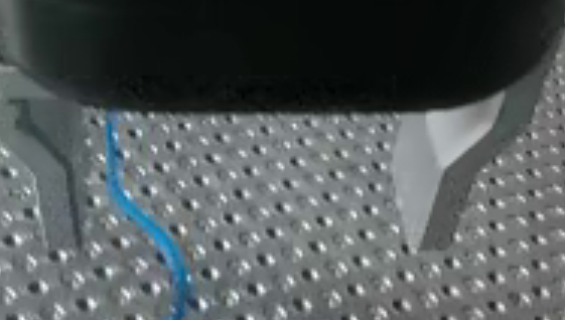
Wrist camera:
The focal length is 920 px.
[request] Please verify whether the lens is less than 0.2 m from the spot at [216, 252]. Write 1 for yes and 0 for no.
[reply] 0
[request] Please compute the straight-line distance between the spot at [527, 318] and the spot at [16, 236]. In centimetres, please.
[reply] It comes to 22.1 cm.
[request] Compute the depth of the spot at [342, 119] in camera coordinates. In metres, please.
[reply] It's roughly 0.507 m from the lens.
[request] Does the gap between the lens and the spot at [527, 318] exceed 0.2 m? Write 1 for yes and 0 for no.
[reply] 1
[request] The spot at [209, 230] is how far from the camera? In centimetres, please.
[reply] It's about 40.2 cm away.
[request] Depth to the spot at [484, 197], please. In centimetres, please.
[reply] Maybe 48.3 cm.
